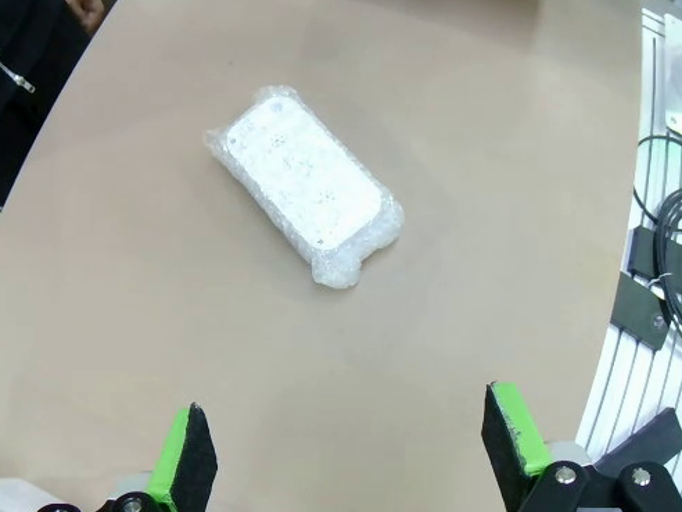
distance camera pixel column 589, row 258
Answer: 0.42 m
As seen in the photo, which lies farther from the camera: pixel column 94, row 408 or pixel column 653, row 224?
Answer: pixel column 653, row 224
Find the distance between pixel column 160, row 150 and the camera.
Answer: 0.45 m
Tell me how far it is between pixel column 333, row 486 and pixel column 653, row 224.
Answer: 0.52 m
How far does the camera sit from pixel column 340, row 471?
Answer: 0.39 m
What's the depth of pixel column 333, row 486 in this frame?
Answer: 0.38 m
